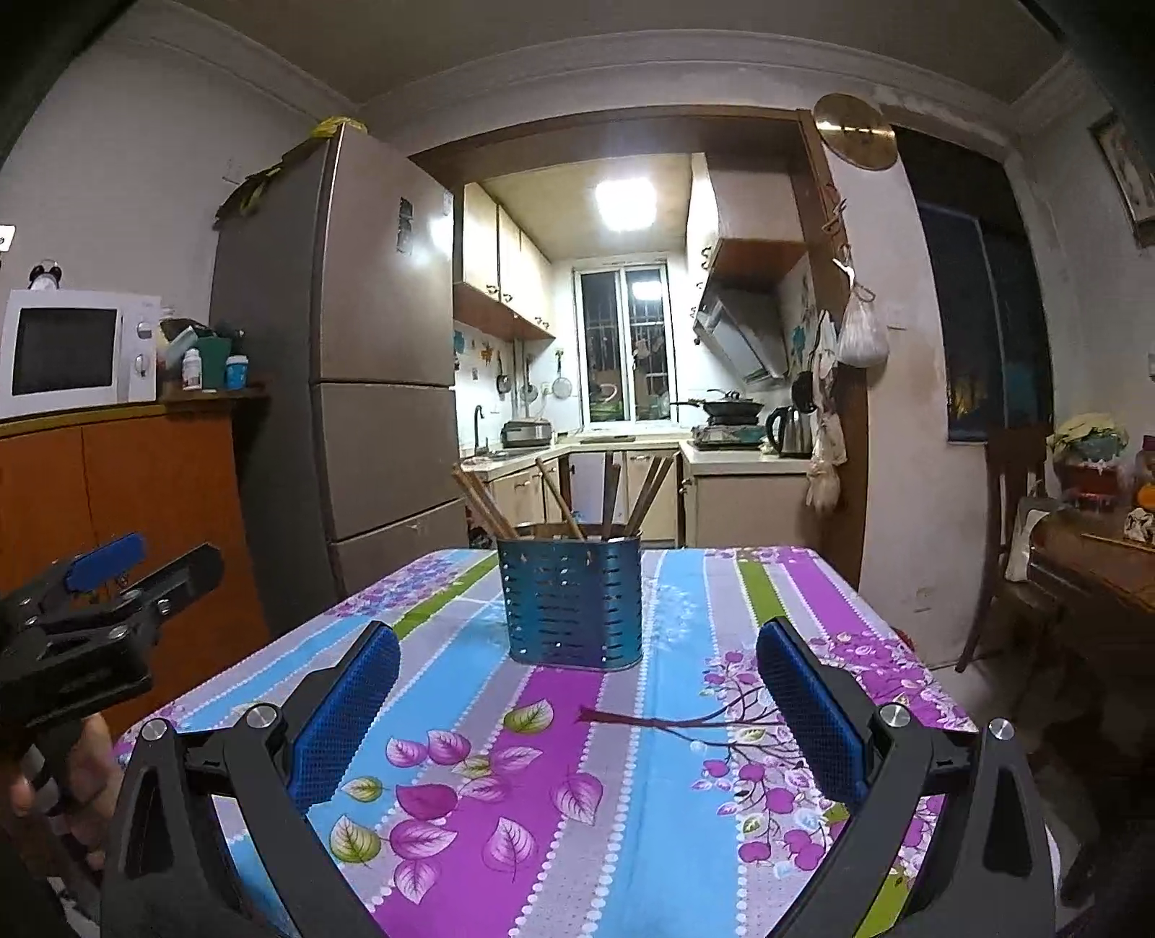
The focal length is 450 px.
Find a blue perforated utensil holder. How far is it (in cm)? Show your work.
Position in the image: (571, 594)
Edges: (505, 605), (640, 604)
Size in the image = sqrt((640 - 505)**2 + (605 - 604)**2) = 135 px
Actual size ~ 13.9 cm
Distance = focal length * actual size / size in the image = 450 * 13.9 / 135 = 46.3 cm
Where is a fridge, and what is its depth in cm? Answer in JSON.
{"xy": [334, 278], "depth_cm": 80.2}
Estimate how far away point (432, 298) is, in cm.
118.2
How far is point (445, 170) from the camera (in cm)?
142.9
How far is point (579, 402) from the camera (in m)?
3.557
